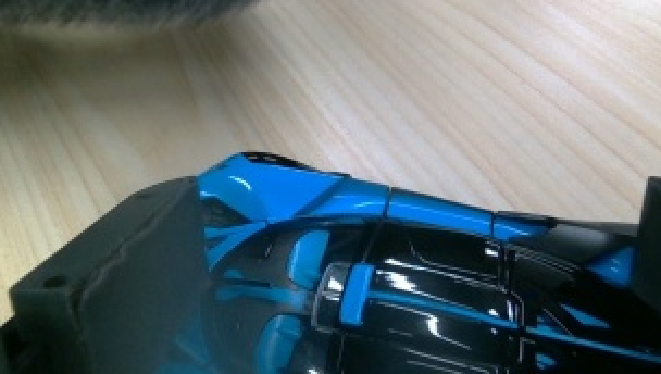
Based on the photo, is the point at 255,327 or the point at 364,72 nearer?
the point at 255,327

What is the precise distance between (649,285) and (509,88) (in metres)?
0.093

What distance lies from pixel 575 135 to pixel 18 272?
162 mm

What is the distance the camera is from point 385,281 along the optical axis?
0.276ft

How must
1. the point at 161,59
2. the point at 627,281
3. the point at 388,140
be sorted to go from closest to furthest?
the point at 627,281 < the point at 388,140 < the point at 161,59

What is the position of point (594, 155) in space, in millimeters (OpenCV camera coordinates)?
(81, -10, 136)

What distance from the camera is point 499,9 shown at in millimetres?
177

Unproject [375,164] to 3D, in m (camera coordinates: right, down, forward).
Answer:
(0.014, -0.007, 0.142)

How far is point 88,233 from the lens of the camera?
7.1 centimetres

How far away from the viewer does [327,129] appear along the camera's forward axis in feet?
0.495

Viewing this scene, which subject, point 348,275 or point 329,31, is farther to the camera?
point 329,31

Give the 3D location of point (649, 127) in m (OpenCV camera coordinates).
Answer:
(0.102, -0.019, 0.140)

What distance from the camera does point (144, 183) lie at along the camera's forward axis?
0.472ft

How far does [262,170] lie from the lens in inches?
4.33

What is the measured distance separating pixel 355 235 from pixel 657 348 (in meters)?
0.055

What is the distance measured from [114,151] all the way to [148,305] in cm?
9.5

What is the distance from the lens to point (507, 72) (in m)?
0.158

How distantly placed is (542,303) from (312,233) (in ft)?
0.154

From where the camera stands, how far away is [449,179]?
137mm

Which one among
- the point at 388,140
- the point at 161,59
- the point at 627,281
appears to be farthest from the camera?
the point at 161,59

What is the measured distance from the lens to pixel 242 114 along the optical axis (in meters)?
0.157

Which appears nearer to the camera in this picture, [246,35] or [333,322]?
[333,322]

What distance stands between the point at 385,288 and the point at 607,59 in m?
0.133
